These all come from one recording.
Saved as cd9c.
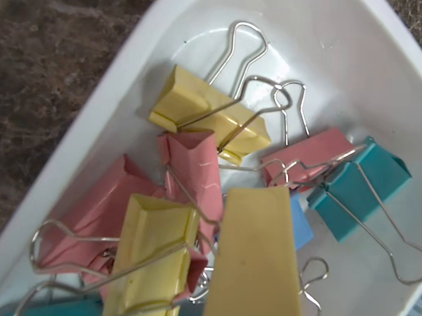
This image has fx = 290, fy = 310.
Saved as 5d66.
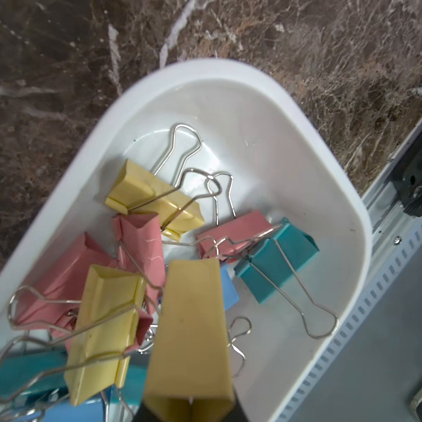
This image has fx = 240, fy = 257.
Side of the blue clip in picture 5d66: right.
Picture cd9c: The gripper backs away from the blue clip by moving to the left.
